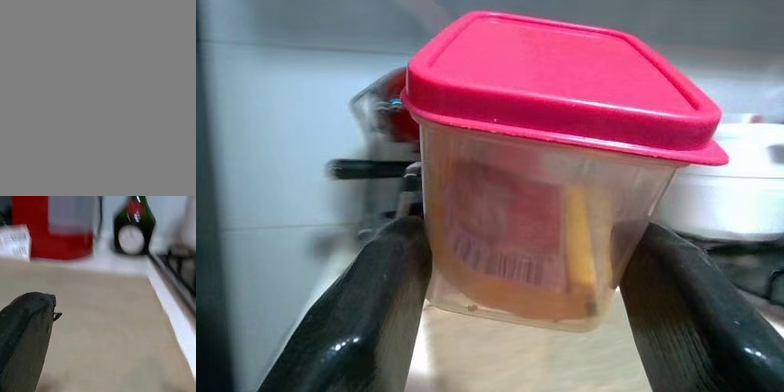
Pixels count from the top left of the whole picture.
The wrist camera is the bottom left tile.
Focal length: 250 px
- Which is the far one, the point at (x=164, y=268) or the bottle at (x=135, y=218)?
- the bottle at (x=135, y=218)
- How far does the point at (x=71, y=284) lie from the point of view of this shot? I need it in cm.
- 35.1 cm
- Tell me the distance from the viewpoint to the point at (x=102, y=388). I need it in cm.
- 16.3 cm
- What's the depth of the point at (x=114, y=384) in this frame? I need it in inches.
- 6.6 in
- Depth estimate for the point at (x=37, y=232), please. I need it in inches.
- 17.9 in
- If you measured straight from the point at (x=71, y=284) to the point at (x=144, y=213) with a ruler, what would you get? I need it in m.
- 0.286 m
